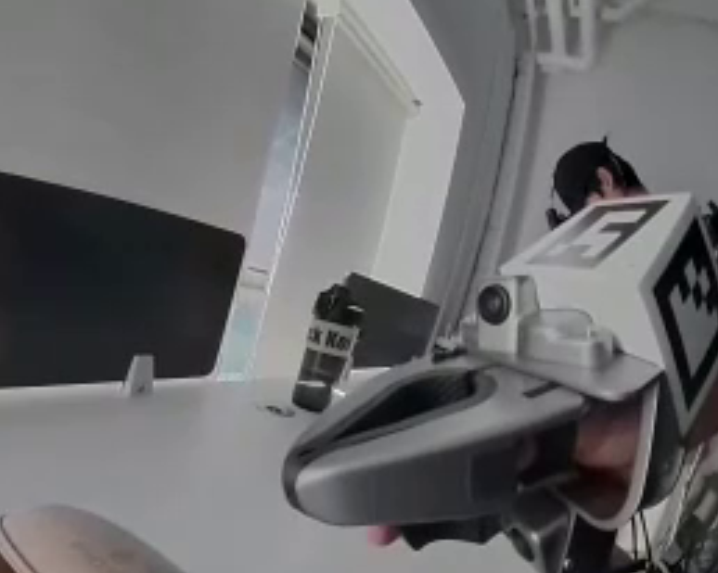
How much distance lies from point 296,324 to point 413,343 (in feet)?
1.461

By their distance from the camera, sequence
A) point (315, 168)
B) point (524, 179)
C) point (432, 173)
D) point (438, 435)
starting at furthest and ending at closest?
point (524, 179)
point (432, 173)
point (315, 168)
point (438, 435)

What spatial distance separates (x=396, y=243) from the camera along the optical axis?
5.938 ft

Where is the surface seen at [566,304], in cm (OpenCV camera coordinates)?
(8.7, 0.5, 18.6)

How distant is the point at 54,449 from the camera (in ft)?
0.970

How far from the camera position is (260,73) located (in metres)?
0.932

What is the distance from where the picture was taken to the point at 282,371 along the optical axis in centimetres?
130.1

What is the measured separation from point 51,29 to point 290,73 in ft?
2.029

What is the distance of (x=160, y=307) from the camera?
1.715 feet

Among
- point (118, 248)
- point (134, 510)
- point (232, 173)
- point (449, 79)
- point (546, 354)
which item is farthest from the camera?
point (449, 79)

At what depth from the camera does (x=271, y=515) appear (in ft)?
1.142

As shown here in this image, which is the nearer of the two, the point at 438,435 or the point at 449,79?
the point at 438,435

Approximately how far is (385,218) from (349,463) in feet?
5.598

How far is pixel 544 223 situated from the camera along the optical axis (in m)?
3.221

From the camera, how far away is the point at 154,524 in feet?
0.860

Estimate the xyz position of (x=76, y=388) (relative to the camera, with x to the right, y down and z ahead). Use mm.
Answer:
(-356, 123, 443)

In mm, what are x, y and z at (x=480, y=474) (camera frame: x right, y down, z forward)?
(43, 59, 136)

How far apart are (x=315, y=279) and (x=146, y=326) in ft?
2.901

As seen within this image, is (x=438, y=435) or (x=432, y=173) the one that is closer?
(x=438, y=435)

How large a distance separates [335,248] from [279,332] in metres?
0.369

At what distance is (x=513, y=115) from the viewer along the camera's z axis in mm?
2953

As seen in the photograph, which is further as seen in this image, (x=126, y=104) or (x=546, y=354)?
(x=126, y=104)

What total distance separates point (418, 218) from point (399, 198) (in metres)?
0.118
